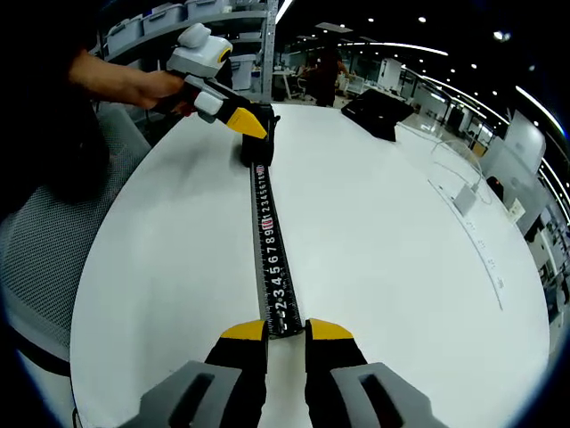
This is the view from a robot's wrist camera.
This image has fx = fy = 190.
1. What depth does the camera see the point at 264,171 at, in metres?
The camera is 0.241 metres from the point at 264,171.
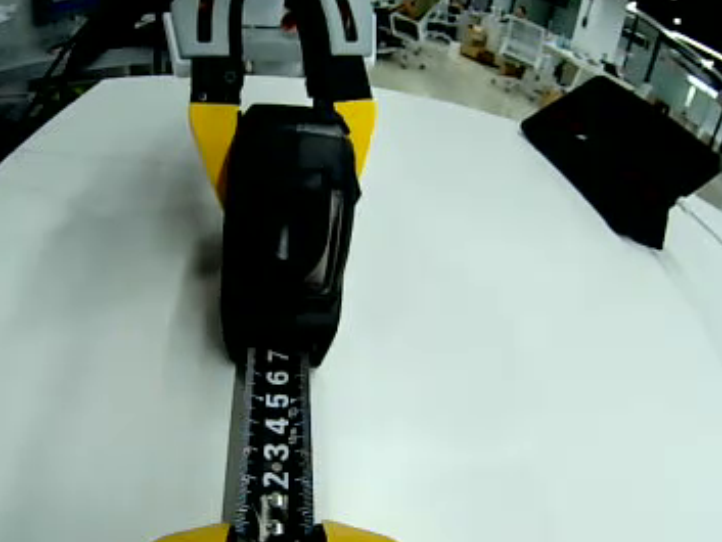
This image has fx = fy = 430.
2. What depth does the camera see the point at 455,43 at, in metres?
The camera is 4.655 metres from the point at 455,43.
